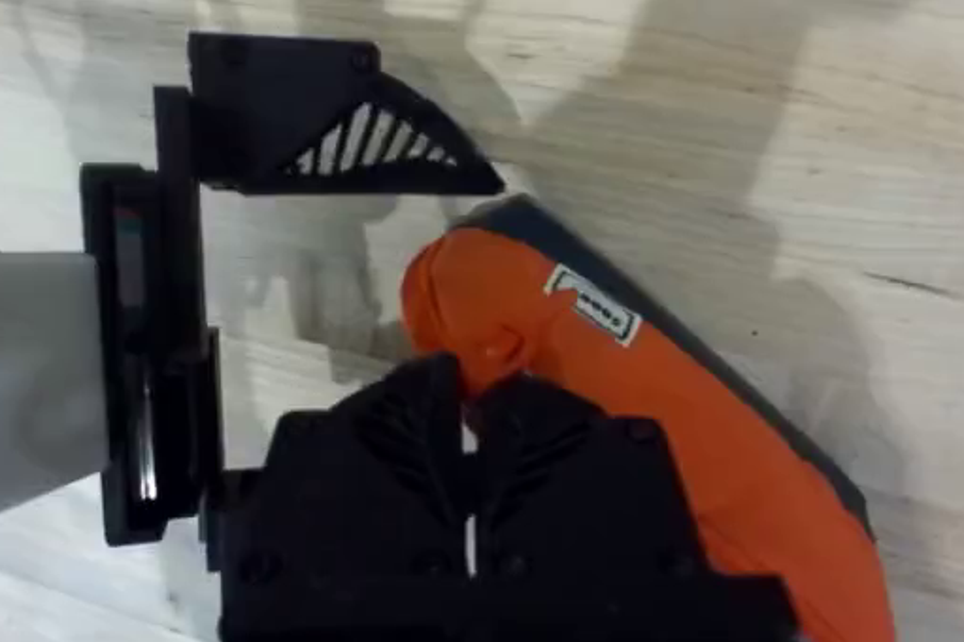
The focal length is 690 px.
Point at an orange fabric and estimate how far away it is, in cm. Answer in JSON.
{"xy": [480, 308], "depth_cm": 24.2}
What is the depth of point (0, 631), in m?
0.49
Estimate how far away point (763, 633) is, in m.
0.10
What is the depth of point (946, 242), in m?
0.26
